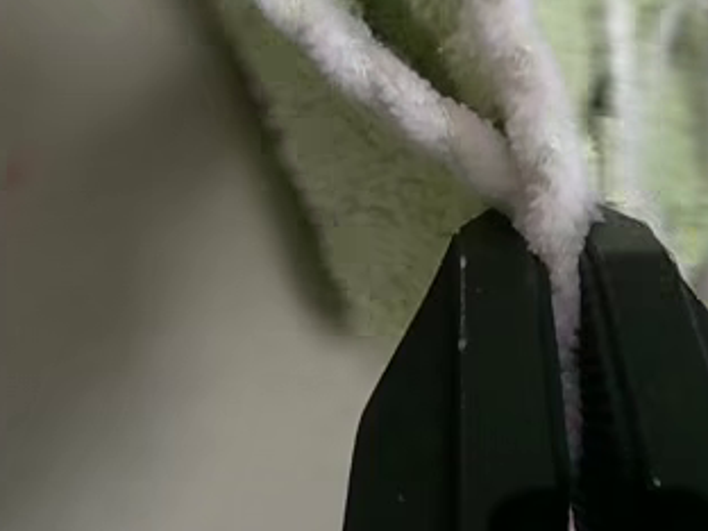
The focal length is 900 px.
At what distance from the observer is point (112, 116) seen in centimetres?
10.9

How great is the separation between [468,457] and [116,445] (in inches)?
2.56

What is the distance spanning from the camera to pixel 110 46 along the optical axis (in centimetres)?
10.8

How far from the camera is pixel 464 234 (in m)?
0.082

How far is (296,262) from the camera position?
141 mm

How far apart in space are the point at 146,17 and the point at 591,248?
0.211 feet

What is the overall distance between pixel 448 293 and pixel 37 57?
0.056 m

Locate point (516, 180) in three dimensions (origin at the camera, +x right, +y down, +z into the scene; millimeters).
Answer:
(15, -8, 83)

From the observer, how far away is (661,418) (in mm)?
64

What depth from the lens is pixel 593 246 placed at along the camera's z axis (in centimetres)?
7.8

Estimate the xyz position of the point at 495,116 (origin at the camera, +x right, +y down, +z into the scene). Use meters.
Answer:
(0.014, -0.015, 0.086)

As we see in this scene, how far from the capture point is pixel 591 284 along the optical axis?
0.075 metres

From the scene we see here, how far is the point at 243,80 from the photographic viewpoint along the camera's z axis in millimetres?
127

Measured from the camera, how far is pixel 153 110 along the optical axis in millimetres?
114

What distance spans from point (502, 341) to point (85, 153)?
0.060m

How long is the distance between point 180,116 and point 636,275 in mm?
67

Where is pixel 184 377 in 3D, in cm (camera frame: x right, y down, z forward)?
(-2.2, 1.5, 12.5)
